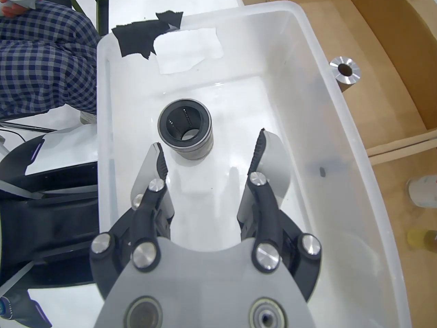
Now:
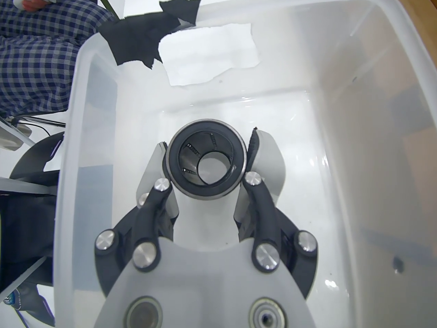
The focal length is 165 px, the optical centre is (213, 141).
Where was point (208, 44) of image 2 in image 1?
[188, 41]
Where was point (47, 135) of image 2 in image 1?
[23, 141]
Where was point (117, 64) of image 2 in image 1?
[122, 56]
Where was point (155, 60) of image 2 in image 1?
[151, 52]
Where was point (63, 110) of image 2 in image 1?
[45, 111]
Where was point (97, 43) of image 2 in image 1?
[108, 41]
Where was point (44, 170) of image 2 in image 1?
[26, 173]
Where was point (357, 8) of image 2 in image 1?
[279, 16]
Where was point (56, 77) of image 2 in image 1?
[39, 78]
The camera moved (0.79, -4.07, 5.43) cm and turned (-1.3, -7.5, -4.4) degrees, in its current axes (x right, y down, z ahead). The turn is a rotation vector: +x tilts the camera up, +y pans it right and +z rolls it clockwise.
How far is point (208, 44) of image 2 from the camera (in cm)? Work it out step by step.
Match in image 1: (188, 41)
Lens distortion: small
Corrected for the turn = (188, 41) rotated by (1.3, 7.5, 4.4) degrees = (217, 36)
Disparity in x = 217 − 208 = 9 px, too small to triangulate
Depth by eye ≈ 11.3 cm
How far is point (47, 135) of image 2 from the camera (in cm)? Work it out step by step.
Match in image 1: (23, 141)
Lens distortion: too large to triangulate
Depth by eye ≈ 59.3 cm
